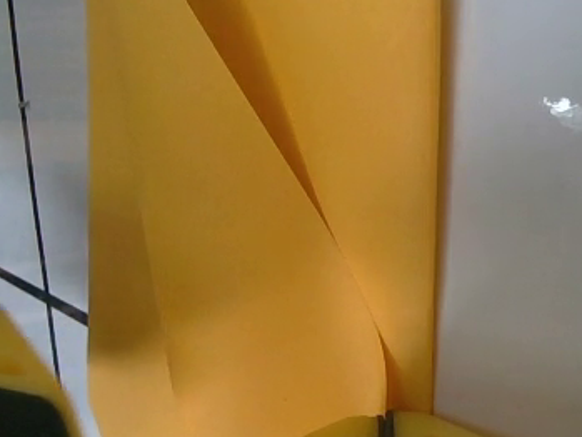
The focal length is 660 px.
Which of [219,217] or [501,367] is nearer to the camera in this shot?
[501,367]

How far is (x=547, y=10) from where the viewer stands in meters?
0.066

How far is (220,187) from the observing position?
0.106 m

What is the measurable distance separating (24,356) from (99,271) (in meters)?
0.051

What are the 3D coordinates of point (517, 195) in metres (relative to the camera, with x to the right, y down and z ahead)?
(0.026, -0.003, 0.073)

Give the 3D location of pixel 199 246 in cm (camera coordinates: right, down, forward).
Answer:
(-1.5, 0.5, 11.3)

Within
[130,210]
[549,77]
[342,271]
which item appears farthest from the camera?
[130,210]

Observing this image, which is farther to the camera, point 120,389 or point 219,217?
point 120,389

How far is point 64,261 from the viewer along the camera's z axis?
0.188m

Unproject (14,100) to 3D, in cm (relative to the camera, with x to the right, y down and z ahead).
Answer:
(-7.8, -3.4, 19.7)

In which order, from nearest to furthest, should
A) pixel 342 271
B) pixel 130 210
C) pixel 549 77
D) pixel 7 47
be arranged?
1. pixel 549 77
2. pixel 342 271
3. pixel 130 210
4. pixel 7 47

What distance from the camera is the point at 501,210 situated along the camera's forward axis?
75mm

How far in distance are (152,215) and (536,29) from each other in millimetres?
76

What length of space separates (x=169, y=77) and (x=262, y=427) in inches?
2.37

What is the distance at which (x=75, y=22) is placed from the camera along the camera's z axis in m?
0.157

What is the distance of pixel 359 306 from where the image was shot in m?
0.094

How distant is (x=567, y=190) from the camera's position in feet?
0.223

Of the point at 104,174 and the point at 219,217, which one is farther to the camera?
the point at 104,174

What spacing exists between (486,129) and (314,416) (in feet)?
0.178

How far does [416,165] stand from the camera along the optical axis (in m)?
0.082

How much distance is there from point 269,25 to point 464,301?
0.049 meters

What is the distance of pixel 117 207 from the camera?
0.146 metres
